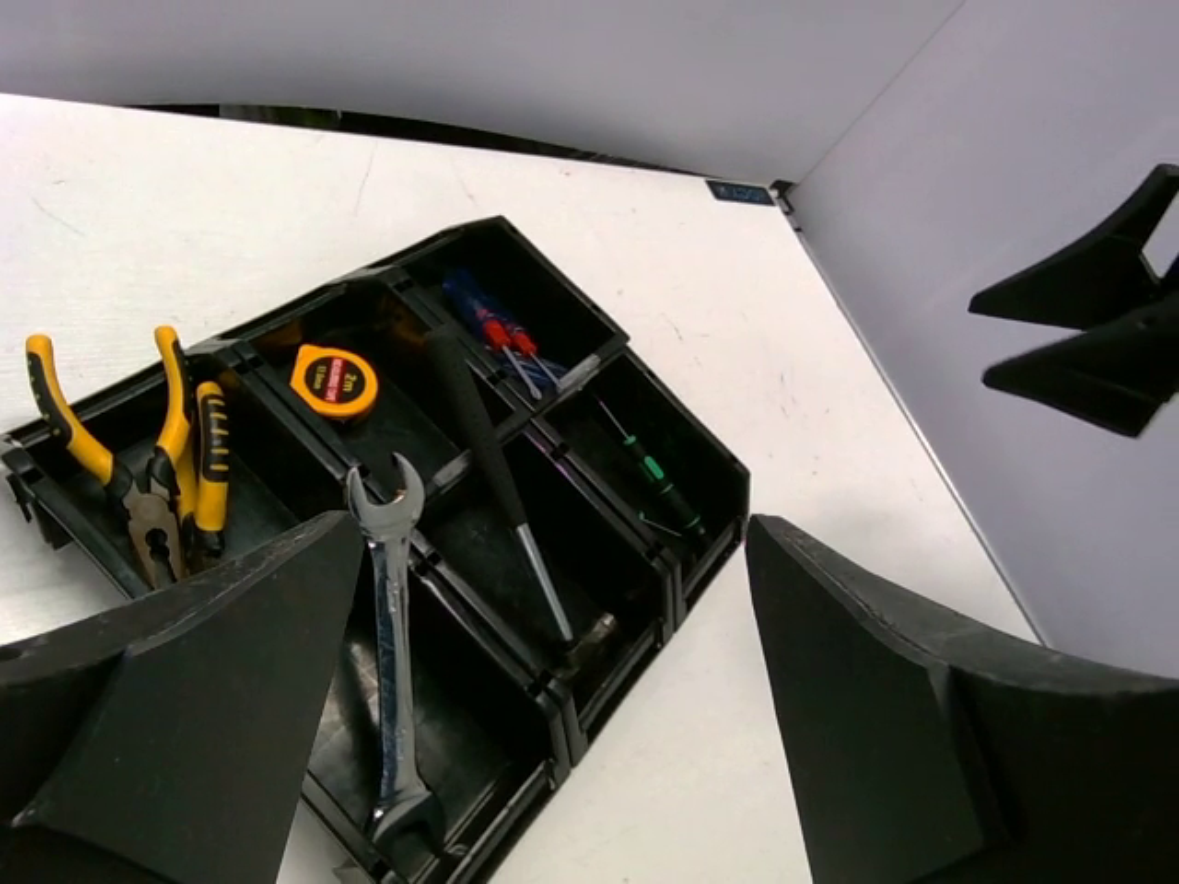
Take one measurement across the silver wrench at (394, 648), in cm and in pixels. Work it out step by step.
Real span ~ 17.4 cm
Edge pixels: (386, 504), (405, 827)
Apparent span = sqrt((405 - 386)**2 + (827 - 504)**2) = 324 px
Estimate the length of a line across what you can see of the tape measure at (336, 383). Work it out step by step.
Real span ~ 5.5 cm
Edge pixels: (294, 372), (376, 395)
Apparent span = sqrt((376 - 294)**2 + (395 - 372)**2) = 85 px
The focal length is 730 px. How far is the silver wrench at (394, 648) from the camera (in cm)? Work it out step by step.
Depth = focal length * real span / apparent span = 730 * 17.4 / 324 = 39.2 cm
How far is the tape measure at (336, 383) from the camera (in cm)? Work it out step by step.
Depth = focal length * real span / apparent span = 730 * 5.5 / 85 = 47.2 cm
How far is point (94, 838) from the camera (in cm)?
7.3
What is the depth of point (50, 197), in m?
0.486
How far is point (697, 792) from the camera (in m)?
0.485
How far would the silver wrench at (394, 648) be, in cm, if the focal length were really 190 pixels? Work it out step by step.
Depth = focal length * real span / apparent span = 190 * 17.4 / 324 = 10.2 cm
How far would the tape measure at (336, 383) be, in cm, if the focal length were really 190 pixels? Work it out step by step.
Depth = focal length * real span / apparent span = 190 * 5.5 / 85 = 12.3 cm
